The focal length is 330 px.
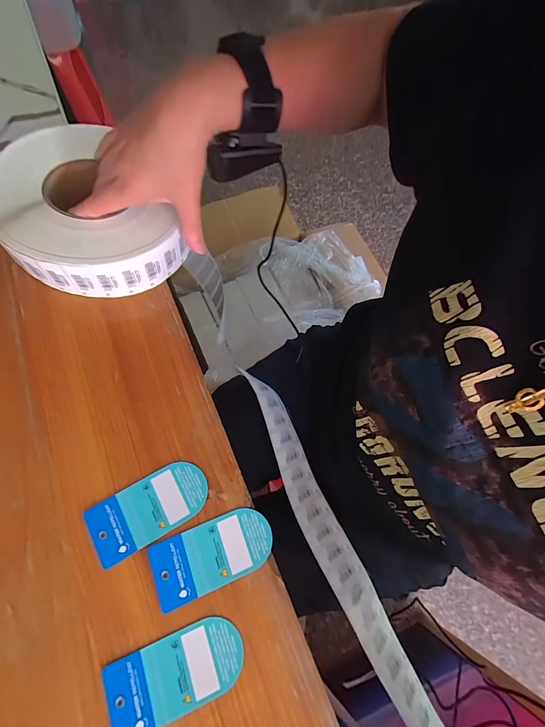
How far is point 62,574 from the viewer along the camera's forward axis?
0.245 metres

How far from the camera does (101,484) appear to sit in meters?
0.267

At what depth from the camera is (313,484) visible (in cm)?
38.1

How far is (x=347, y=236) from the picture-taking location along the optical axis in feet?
2.901

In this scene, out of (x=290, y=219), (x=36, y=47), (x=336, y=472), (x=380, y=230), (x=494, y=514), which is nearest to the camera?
(x=494, y=514)

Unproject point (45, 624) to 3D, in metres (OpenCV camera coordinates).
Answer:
(-0.161, 0.185, 0.232)

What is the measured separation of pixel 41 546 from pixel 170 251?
271 millimetres

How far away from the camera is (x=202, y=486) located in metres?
0.276

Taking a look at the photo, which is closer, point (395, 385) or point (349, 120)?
point (395, 385)

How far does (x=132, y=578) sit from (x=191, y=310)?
615mm

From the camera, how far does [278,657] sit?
0.796ft

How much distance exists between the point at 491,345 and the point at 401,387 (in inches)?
2.37

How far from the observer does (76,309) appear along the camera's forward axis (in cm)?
32.1

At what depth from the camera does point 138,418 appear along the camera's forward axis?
11.36 inches

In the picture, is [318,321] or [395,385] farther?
[318,321]

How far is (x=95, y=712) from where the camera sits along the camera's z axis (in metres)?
0.220

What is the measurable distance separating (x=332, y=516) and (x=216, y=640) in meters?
0.172

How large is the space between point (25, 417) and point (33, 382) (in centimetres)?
3.2

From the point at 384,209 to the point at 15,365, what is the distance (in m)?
1.456

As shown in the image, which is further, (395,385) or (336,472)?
(336,472)

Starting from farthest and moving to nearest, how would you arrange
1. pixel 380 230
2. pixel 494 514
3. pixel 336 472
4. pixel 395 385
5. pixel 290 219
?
pixel 380 230, pixel 290 219, pixel 336 472, pixel 395 385, pixel 494 514

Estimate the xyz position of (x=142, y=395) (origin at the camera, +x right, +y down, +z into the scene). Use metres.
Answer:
(-0.117, 0.028, 0.295)

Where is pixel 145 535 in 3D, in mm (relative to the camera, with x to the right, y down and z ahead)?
(-99, 135, 258)
